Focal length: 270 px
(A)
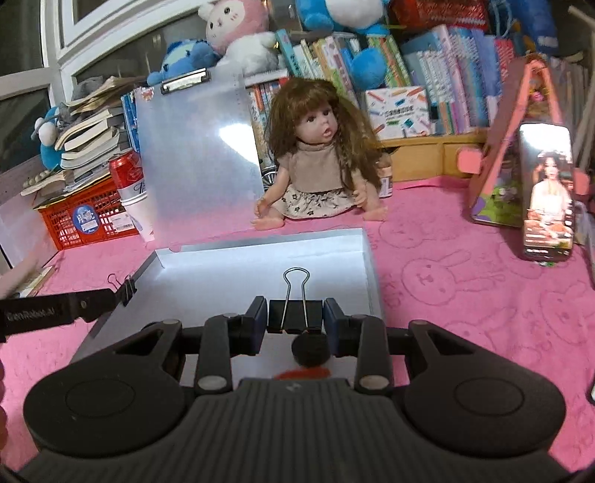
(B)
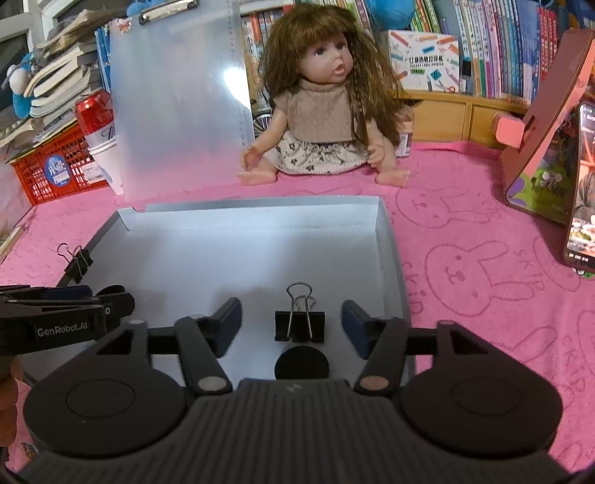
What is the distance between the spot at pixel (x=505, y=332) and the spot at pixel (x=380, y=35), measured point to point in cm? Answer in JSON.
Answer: {"value_cm": 41.5}
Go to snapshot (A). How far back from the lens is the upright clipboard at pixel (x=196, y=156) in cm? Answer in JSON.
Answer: {"value_cm": 47.3}
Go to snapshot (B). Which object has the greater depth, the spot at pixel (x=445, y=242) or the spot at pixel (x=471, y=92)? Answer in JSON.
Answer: {"value": "spot at pixel (x=471, y=92)"}
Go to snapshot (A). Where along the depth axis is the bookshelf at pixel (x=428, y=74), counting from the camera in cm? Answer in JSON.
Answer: {"value_cm": 42.1}
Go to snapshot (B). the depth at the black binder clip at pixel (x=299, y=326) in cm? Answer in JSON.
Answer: {"value_cm": 17.7}
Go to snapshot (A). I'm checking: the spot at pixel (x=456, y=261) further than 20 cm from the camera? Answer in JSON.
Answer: {"value": true}
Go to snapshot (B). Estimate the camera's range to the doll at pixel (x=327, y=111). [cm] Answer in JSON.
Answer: {"value_cm": 32.4}
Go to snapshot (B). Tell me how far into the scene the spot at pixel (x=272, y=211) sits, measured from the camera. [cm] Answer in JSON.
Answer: {"value_cm": 26.5}
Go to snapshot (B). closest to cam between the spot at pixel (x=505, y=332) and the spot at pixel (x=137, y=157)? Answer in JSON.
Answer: {"value": "spot at pixel (x=505, y=332)"}
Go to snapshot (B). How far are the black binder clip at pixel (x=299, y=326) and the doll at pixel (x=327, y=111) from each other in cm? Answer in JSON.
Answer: {"value_cm": 26.4}
